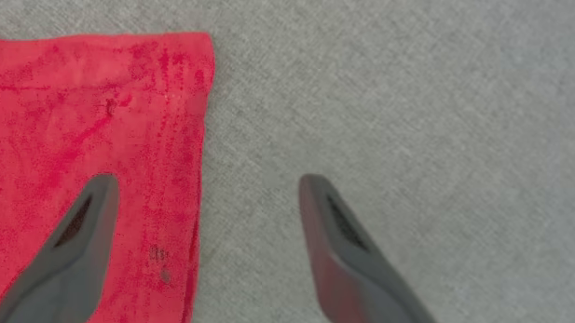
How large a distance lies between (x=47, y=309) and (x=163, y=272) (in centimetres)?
10.6

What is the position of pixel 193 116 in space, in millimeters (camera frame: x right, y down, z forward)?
(-35, -17, 166)

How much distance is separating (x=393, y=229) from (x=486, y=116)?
62 mm

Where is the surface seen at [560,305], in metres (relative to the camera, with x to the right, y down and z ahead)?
(0.125, 0.067, 0.234)

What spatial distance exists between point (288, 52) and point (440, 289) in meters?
0.121

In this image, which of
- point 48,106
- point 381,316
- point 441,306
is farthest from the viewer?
point 441,306

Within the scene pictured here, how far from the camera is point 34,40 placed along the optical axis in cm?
14.8

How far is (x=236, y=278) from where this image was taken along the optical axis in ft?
0.596

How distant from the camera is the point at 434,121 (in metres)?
0.202

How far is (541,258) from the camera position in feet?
0.743

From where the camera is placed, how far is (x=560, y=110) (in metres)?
0.223

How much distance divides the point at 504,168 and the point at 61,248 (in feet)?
0.630

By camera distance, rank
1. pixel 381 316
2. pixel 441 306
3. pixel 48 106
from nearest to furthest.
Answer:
pixel 381 316
pixel 48 106
pixel 441 306

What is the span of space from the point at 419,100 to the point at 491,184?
2.00 inches

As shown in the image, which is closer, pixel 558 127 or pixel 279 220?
pixel 279 220

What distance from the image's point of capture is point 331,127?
0.612 ft

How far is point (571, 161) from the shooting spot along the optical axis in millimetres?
227

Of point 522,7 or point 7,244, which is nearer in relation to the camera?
point 7,244

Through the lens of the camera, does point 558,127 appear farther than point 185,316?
Yes

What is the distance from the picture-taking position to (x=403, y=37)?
0.636 feet

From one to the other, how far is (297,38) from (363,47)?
0.028 metres

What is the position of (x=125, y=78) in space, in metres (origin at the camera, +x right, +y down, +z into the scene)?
(-0.058, -0.030, 0.156)

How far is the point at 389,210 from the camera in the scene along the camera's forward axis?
0.199 metres
